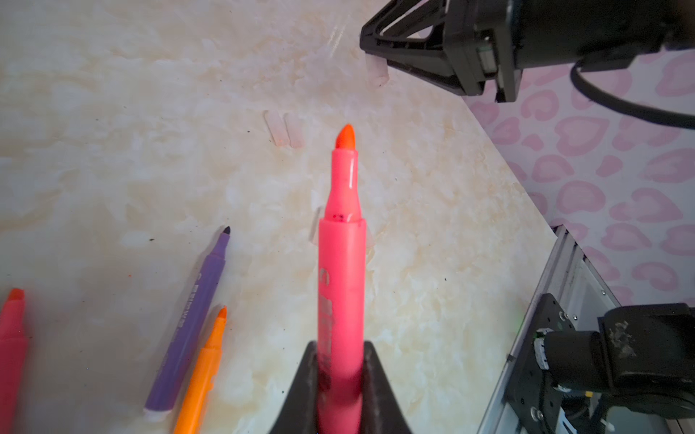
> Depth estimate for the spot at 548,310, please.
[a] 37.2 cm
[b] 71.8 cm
[a]
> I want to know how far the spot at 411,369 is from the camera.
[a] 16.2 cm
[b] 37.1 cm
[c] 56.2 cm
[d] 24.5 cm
[d]
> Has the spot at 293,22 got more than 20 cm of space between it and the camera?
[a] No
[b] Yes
[b]
